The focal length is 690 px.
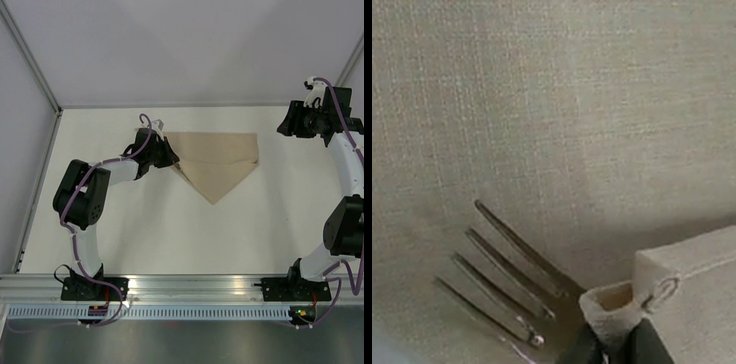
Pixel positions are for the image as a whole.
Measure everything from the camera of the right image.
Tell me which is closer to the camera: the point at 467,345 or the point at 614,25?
the point at 467,345

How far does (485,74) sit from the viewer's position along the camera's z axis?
0.177 m

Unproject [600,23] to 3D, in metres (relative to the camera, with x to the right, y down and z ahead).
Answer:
(0.013, -0.043, 0.193)

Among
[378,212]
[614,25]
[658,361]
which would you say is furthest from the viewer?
[614,25]

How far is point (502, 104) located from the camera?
0.179 meters

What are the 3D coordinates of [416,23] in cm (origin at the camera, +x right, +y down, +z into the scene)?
(-3.2, -3.7, 17.0)

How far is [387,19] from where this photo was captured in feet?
0.549

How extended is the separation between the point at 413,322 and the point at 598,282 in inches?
2.03

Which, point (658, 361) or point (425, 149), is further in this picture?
point (425, 149)

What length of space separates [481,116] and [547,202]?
0.028 m

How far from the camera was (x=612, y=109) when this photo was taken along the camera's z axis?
0.634 ft

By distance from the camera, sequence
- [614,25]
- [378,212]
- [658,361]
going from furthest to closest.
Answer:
[614,25]
[378,212]
[658,361]

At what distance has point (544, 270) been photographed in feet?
0.593

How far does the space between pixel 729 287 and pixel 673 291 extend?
0.074ft

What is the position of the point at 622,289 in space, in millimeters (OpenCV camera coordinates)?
(19, 29, 185)

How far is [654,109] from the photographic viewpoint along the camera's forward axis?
0.654 ft

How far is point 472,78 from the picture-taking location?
17.6cm

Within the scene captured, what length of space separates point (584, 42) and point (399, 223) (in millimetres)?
70

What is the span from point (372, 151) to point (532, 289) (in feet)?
0.171

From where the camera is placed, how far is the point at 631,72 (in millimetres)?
197

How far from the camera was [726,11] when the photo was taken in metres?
0.214

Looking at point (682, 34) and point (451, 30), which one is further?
point (682, 34)

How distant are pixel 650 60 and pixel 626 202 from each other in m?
0.042
